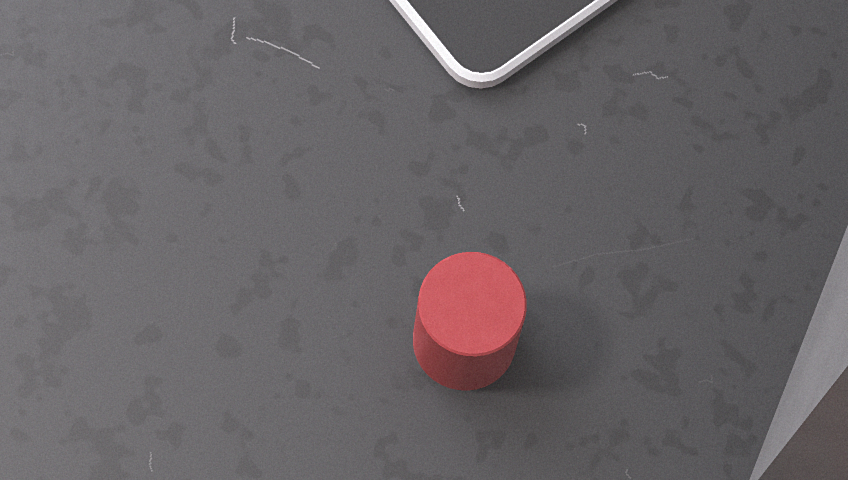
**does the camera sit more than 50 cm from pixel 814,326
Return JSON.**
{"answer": true}

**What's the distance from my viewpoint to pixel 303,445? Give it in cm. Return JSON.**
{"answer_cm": 67.6}

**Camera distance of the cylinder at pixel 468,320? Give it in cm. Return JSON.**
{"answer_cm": 65.1}

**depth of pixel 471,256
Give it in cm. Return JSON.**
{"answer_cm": 65.6}

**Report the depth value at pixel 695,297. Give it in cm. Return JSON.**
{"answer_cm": 69.4}

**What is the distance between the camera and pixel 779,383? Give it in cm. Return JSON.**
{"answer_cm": 68.7}

